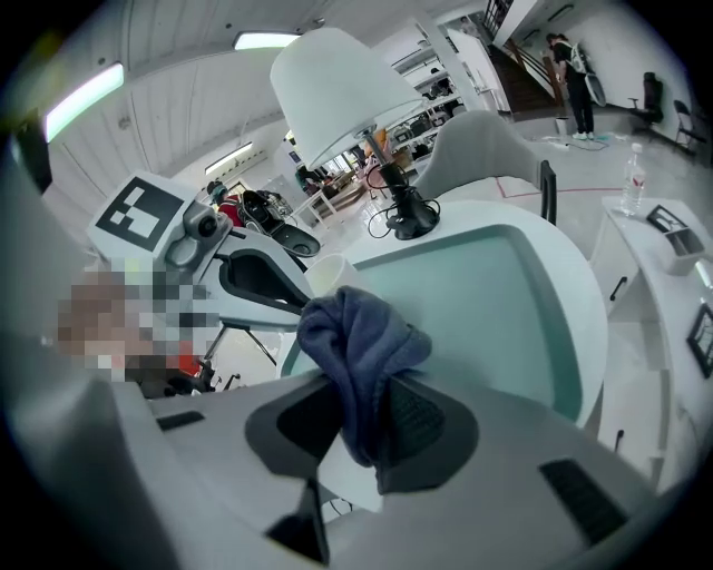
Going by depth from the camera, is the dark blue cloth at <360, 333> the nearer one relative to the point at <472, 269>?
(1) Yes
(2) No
1
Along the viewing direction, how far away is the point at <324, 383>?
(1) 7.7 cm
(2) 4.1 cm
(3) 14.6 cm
1
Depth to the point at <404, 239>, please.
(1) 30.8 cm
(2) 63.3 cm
1
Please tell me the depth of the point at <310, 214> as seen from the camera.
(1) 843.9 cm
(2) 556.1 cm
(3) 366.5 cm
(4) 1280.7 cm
3
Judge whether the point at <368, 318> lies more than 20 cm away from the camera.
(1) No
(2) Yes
1
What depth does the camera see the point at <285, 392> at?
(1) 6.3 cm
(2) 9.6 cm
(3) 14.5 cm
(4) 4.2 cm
1
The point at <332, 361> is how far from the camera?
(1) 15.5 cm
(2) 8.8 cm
2
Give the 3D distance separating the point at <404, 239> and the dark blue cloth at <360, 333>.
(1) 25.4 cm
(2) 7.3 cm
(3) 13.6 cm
1
